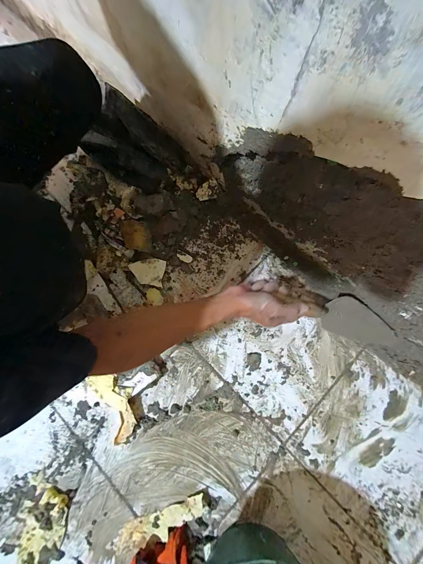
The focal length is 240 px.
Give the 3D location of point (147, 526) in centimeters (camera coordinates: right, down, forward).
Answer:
(-12.5, 47.6, 47.3)

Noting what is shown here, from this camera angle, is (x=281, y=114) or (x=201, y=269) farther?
(x=201, y=269)

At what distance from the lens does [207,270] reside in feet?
1.951

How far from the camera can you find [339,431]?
510mm

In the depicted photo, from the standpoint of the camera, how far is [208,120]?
438 millimetres

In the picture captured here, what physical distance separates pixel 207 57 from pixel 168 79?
137 mm

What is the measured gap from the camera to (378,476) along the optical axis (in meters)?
0.492

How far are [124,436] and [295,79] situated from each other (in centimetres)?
64.9

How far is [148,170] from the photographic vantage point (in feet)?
1.853

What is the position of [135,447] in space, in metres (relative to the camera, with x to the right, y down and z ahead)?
(-0.158, 0.345, 0.508)

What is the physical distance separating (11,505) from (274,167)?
83.0 cm

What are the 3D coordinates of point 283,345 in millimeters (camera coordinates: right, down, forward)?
(164, 144, 554)

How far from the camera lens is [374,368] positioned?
21.24 inches

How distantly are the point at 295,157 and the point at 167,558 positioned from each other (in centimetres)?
70.2

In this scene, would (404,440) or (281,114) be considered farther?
(404,440)

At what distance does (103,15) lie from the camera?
1.497 ft

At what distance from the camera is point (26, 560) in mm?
463

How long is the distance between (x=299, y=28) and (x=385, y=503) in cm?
76.9

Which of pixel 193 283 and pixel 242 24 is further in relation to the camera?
pixel 193 283

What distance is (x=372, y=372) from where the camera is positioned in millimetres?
537

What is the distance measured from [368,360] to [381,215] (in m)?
0.365
